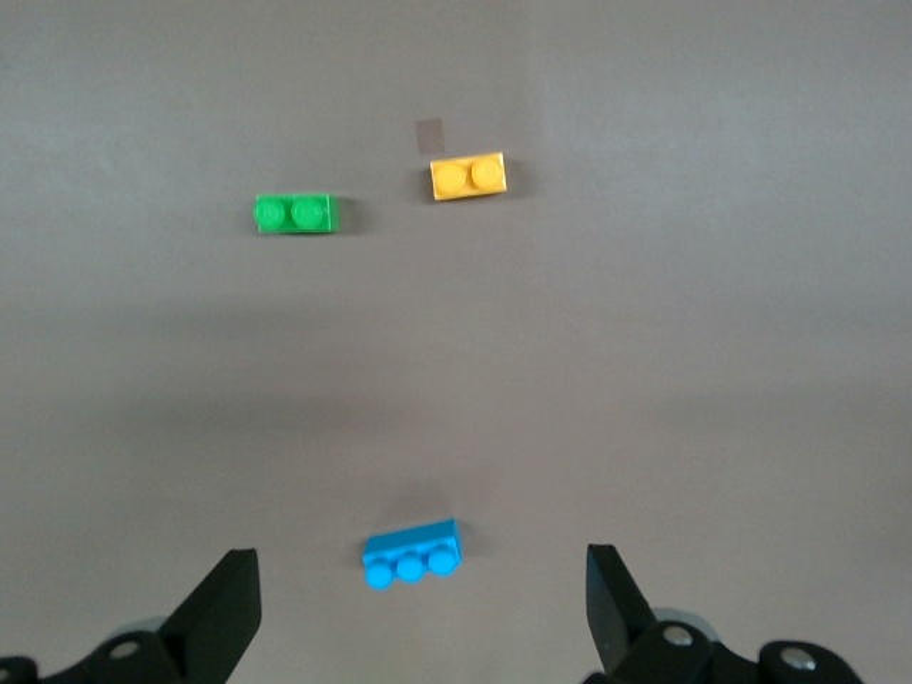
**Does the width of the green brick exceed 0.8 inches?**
yes

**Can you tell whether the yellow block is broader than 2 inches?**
no

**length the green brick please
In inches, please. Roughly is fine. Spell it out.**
three inches

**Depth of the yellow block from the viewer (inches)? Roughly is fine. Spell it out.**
eighteen inches

